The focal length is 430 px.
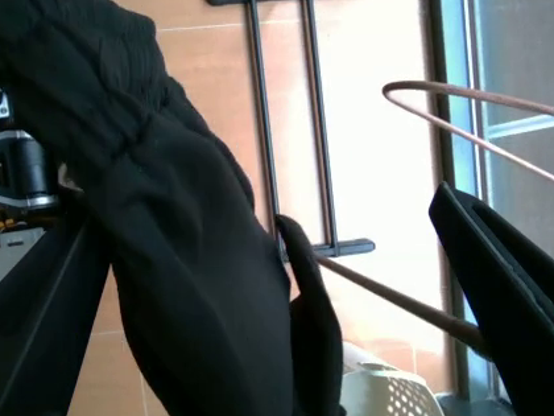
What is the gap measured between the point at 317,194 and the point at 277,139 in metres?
0.200

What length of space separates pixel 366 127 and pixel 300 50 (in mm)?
294

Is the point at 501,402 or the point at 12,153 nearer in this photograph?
the point at 12,153

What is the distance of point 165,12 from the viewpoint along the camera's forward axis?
1163 millimetres

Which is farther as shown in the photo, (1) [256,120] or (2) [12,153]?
(1) [256,120]

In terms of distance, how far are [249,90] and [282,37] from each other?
178mm

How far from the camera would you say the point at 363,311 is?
131.6 cm

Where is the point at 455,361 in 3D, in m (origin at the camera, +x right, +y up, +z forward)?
(0.565, -0.487, 1.379)

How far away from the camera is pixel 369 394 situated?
4.156 ft

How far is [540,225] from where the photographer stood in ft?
4.376

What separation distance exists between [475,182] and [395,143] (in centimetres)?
28.0

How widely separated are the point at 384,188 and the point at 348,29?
474 mm

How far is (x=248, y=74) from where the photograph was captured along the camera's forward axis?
1.218 meters

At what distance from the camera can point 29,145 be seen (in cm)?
88.3

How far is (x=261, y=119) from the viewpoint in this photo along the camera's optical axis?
1.233m

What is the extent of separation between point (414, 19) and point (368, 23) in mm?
142

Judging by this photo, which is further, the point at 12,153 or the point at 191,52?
the point at 191,52

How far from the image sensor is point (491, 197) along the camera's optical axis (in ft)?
4.806

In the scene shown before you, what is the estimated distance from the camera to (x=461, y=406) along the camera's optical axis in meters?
1.293

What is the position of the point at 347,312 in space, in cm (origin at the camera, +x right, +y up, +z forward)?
(21.3, -31.8, 130.8)

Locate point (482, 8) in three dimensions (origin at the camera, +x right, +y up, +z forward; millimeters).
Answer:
(608, 594, 1323)
